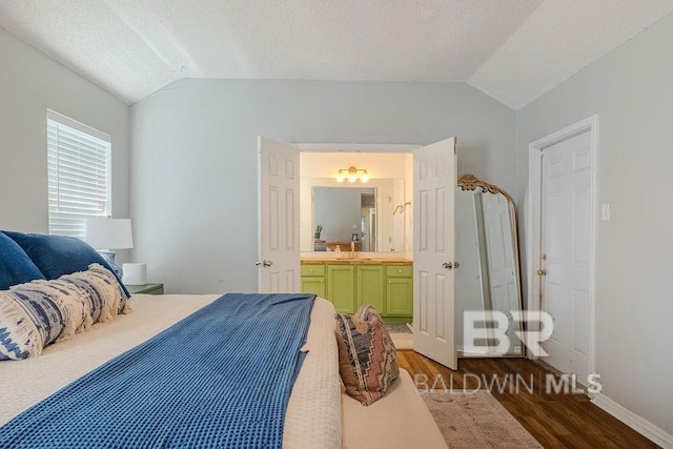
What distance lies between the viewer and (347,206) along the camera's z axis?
512 cm

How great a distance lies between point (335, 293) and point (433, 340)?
1616 mm

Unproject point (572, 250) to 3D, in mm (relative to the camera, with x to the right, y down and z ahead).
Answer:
(1989, 221, 2871)

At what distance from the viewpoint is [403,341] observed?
3785 millimetres

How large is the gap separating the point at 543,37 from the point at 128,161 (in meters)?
3.87

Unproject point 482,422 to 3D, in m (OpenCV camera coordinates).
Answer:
(0.95, 1.28, 2.21)

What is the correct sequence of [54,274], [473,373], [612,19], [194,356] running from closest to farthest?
[194,356]
[54,274]
[612,19]
[473,373]

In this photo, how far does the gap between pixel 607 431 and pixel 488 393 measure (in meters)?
0.72

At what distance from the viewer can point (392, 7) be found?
2389mm

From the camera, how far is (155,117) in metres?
3.51

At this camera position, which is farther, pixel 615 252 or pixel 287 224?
pixel 287 224

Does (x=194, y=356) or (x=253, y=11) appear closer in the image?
(x=194, y=356)

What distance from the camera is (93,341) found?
147cm

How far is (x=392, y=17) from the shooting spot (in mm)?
2484

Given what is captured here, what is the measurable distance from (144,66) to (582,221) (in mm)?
4006

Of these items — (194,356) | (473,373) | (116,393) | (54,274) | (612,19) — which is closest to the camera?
(116,393)

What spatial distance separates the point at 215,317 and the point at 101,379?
2.55 ft

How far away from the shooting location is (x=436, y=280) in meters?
3.29

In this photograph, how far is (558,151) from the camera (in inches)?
120

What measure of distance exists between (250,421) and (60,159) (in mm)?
2853

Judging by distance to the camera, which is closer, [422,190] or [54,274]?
[54,274]

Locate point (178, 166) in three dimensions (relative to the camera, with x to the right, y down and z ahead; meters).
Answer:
(-1.62, -0.59, 3.49)

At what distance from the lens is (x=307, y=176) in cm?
509
